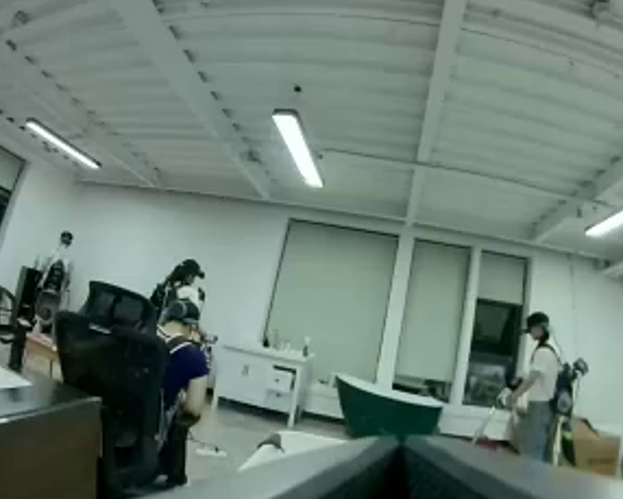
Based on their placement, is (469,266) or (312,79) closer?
(312,79)

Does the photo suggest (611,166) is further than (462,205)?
No

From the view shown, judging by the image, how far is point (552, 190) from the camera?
7.760 feet

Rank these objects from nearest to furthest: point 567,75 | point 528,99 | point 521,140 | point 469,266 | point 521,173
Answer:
point 567,75 < point 528,99 < point 521,140 < point 521,173 < point 469,266

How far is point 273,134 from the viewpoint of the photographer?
3153mm

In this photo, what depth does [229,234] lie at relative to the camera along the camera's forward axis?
453.6cm

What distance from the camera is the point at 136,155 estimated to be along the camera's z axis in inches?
168.60

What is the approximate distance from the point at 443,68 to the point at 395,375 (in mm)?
3335

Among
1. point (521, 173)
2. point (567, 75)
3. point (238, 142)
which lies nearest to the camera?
point (567, 75)

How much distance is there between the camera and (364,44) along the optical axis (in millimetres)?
1854

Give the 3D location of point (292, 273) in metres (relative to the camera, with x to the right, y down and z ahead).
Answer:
(-0.243, 0.308, 4.281)

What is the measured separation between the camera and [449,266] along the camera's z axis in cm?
394.6

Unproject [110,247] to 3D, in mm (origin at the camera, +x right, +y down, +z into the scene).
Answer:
(-3036, -64, 4791)

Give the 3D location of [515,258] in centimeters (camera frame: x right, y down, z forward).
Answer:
(269.6, 8.7, 380.6)

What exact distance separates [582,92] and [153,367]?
272.0cm

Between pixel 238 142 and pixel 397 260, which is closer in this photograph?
pixel 238 142

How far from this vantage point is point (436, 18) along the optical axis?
1.504 metres

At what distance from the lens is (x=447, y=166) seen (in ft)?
8.464

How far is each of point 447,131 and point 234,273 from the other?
3133 millimetres

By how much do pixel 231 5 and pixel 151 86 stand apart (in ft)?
4.375

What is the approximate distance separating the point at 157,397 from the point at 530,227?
4.181 m

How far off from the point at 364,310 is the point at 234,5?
3.342m

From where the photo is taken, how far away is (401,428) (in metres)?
2.915
